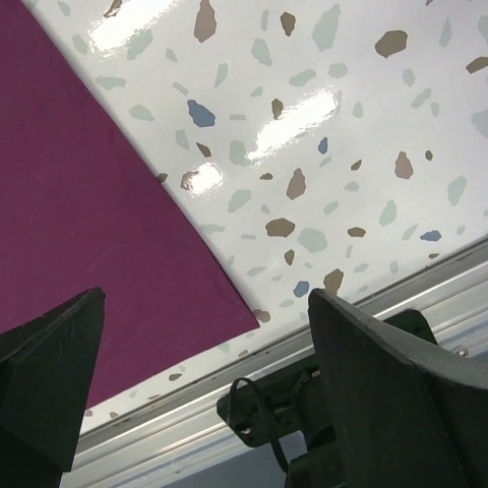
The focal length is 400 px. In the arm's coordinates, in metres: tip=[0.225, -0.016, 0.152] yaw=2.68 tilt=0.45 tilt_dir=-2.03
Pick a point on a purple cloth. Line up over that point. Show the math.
Purple cloth: pixel (16, 200)
Where the gripper would land: (208, 190)
Offset right in the picture ~ -0.136 m
Offset up in the picture ~ -0.006 m
Picture right, in the arm's axes = (cos(yaw), sin(yaw)) = (cos(2.68), sin(2.68)) = (-0.895, 0.445)
Picture up, in the arm's axes = (-sin(yaw), cos(yaw)) = (-0.445, -0.895)
Move = offset right * picture right + offset up * picture up = -0.136 * (-0.895, 0.445) + (-0.006) * (-0.445, -0.895) = (0.124, -0.055) m
New position = tip + move = (0.225, -0.016) + (0.124, -0.055) = (0.349, -0.071) m
Length of the move = sqrt(0.124**2 + (-0.055)**2) = 0.136 m
Lined up before moving (within 0.02 m)? 0.136 >= 0.02, so no
